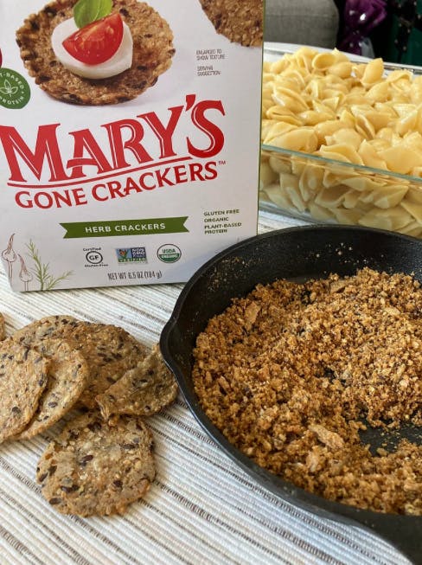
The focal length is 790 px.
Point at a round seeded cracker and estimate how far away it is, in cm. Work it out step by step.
Location: (97, 465)
Endpoints: (41, 491), (151, 441)
Apparent size = sqrt((151 - 41)^2 + (491 - 441)^2) = 121 px
True size: about 4.5 cm
Distance = focal length * true size / apparent size = 790 * 4.5 / 121 = 29.4 cm
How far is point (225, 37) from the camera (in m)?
0.30
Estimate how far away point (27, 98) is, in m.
0.31
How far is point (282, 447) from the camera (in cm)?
29.1
